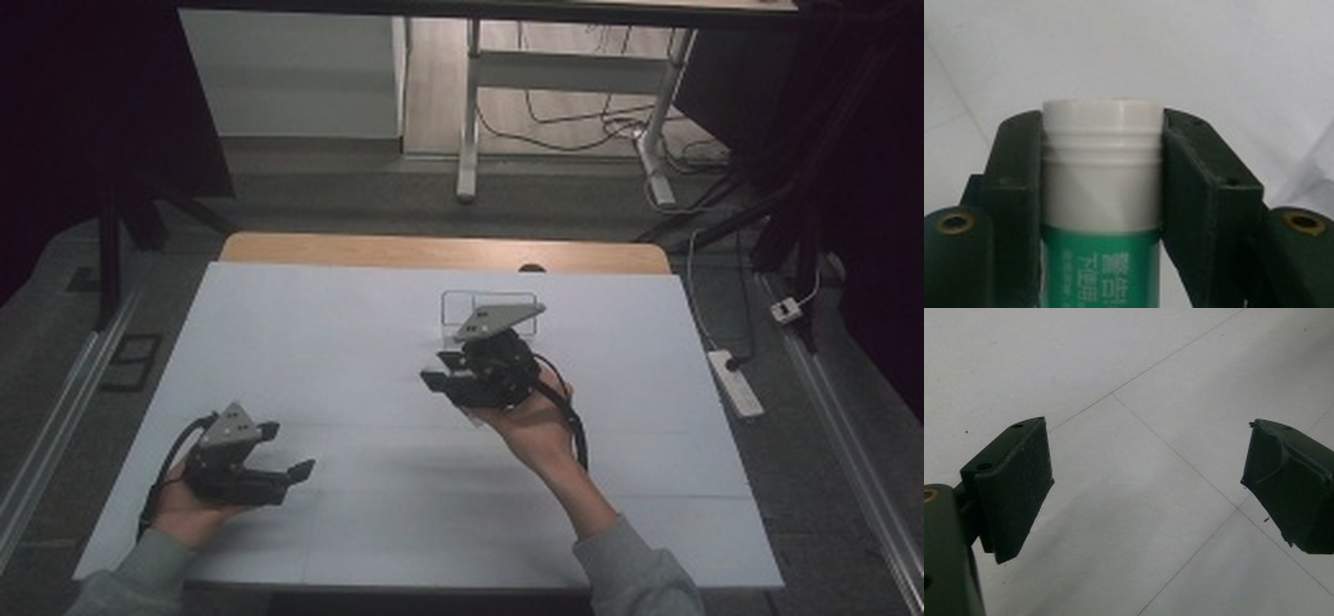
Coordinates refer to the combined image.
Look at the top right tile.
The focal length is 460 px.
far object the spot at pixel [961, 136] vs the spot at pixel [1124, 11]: the spot at pixel [1124, 11]
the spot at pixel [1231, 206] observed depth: 2.9 inches
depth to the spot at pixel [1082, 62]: 12.2 inches
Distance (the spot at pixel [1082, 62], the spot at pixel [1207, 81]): 3.3 inches
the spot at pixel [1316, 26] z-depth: 13.8 inches
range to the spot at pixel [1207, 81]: 12.3 inches
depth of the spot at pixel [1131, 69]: 12.2 inches
